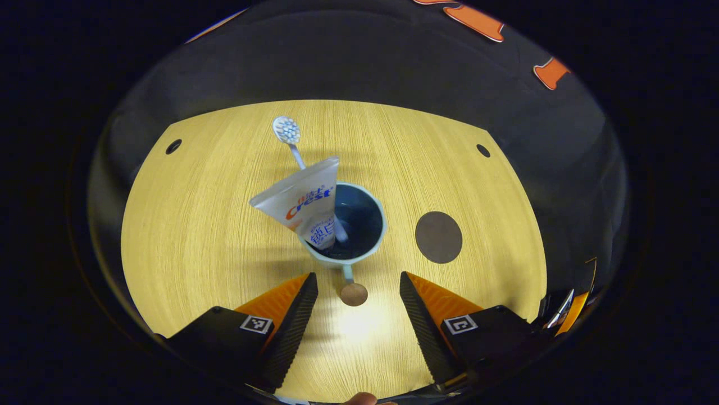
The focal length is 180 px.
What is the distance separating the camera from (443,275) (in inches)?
9.43

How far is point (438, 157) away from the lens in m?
0.360

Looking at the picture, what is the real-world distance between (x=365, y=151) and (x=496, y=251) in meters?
0.355

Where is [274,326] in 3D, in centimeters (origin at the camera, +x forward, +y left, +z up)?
(6.5, 4.3, -7.0)

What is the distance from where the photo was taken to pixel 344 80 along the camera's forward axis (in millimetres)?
332

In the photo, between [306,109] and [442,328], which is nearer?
[442,328]

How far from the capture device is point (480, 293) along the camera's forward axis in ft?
0.759

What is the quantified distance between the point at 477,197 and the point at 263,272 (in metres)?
0.423

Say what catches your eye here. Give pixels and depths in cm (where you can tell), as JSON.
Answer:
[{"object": "white toothpaste tube", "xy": [303, 202]}, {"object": "wooden desktop", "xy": [213, 236], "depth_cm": 20.6}, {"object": "pale blue-green cup", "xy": [375, 247]}, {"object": "toothbrush", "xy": [287, 130]}, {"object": "round wooden knob", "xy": [354, 294]}, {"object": "dark round coaster", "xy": [438, 237], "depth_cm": 26.7}]

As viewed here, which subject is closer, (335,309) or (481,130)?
(335,309)

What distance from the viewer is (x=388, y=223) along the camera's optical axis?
0.870 ft

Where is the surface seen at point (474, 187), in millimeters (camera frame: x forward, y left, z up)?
(343, -260, 48)

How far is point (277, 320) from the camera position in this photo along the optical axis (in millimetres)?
72

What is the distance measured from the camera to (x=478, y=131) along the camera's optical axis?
500 millimetres

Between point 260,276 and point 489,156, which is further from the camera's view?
point 489,156

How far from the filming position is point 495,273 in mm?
253

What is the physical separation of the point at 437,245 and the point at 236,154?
0.414m

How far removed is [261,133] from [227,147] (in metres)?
0.083
